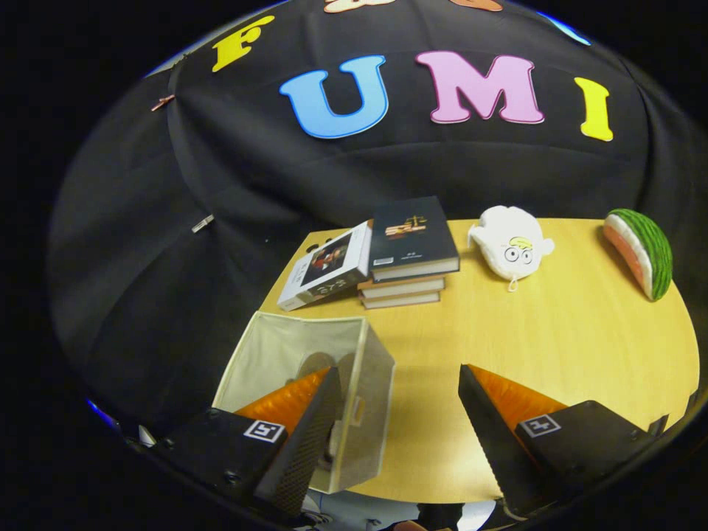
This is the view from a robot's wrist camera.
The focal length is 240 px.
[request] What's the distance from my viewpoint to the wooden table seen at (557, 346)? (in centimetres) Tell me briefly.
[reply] It's 28.9 cm away.
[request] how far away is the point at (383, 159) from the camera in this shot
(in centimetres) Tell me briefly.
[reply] It's about 69.5 cm away.
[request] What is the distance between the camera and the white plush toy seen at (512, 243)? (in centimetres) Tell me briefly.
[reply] Its depth is about 40.7 cm.
